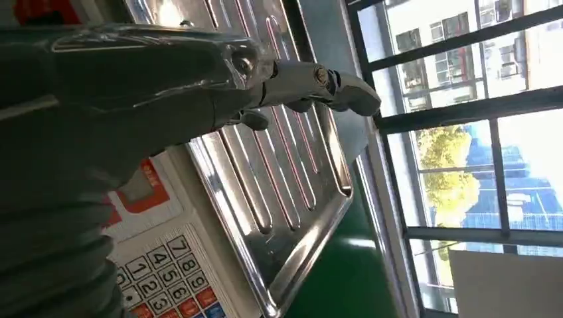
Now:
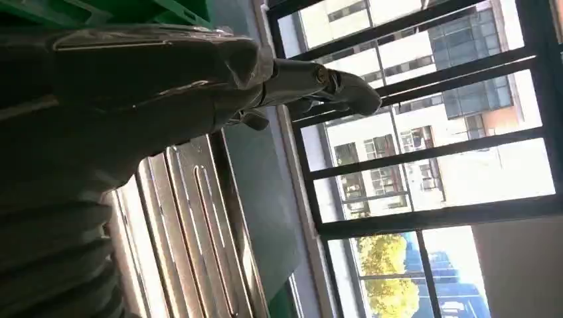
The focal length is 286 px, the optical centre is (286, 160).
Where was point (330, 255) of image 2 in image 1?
[390, 150]
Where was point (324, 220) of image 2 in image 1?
[383, 114]
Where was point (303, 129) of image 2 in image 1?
[358, 17]
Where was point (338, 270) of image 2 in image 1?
[397, 165]
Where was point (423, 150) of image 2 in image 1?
[508, 27]
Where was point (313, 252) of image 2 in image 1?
[369, 149]
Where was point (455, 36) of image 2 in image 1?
out of view
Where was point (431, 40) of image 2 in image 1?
out of view
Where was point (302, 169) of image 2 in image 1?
[357, 65]
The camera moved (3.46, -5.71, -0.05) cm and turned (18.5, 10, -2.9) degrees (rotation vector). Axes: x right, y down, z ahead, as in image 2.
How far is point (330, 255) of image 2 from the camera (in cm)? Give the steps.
Same point in image 1: (390, 150)
Lens distortion: small
Corrected for the turn = (390, 150) rotated by (-18.5, -10, 2.9) degrees = (337, 247)
Disparity in y = 247 - 255 = -8 px, too small to triangulate
Estimated depth ~ 244.8 cm
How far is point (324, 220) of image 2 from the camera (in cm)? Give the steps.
Same point in image 1: (383, 114)
Lens distortion: small
Corrected for the turn = (383, 114) rotated by (-18.5, -10, 2.9) degrees = (330, 211)
Disparity in y = 211 - 220 = -9 px, too small to triangulate
Estimated depth ~ 245.8 cm
